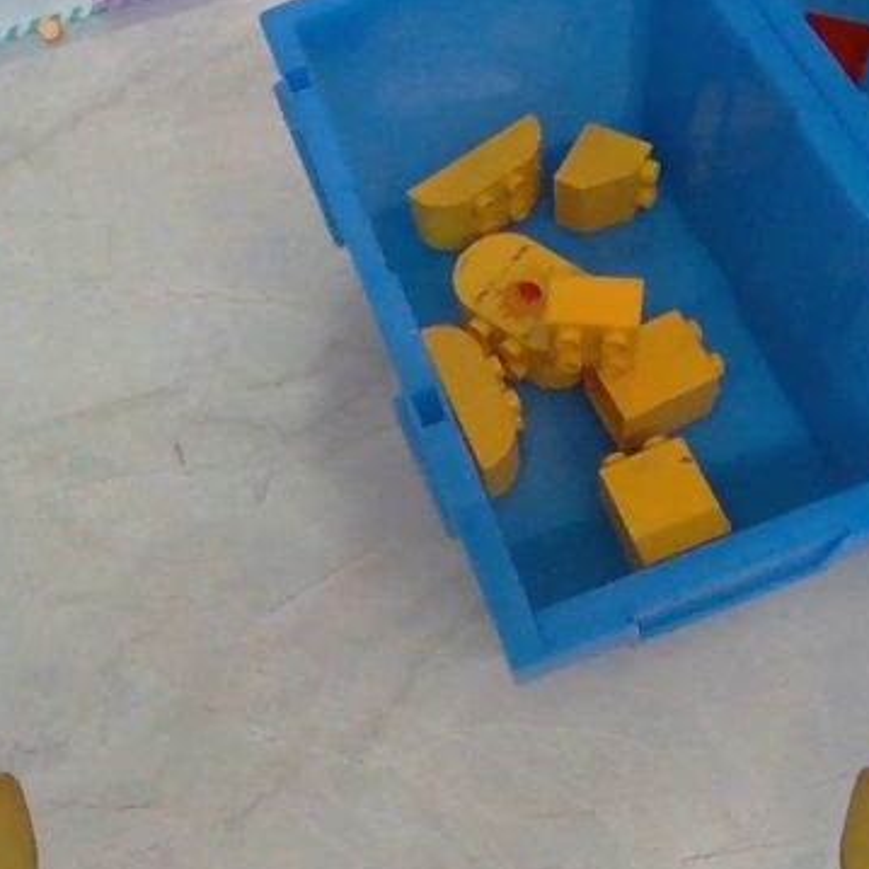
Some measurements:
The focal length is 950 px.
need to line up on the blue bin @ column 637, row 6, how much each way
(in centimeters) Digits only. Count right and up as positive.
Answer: (8.2, 7.1)
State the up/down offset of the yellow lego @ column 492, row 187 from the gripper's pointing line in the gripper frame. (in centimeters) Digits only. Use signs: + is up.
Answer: 0.2
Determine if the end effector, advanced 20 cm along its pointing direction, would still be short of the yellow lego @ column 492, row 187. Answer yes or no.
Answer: yes
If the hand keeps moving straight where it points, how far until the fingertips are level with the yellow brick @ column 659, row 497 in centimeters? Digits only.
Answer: 22.1
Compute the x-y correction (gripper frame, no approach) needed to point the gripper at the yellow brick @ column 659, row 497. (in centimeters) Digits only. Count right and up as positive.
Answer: (8.0, -8.2)
